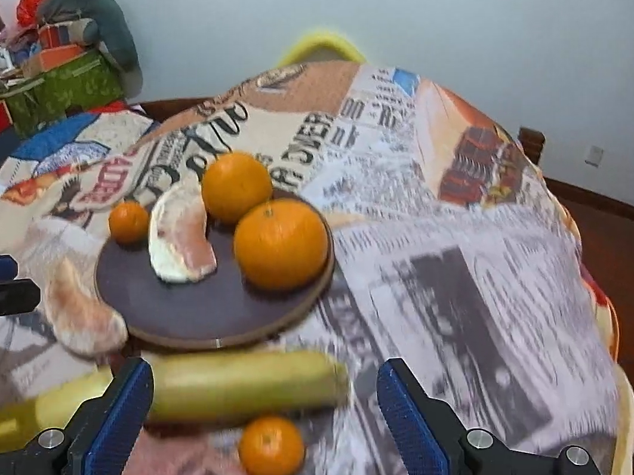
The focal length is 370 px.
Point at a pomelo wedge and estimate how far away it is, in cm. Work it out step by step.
Pixel: (181, 241)
Edge pixels: (148, 235), (206, 222)
Span in pixels = √((206 − 148)² + (235 − 222)²) = 59 px
Actual span ≈ 5.2 cm
Depth = focal length × actual span / span in pixels = 370 × 5.2 / 59 = 32.6 cm
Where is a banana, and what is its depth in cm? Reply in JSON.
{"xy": [237, 386], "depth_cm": 18.3}
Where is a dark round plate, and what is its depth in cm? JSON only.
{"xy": [178, 307], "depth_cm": 27.0}
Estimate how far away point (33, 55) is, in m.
1.187
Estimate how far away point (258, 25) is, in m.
1.257
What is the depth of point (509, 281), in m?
0.269
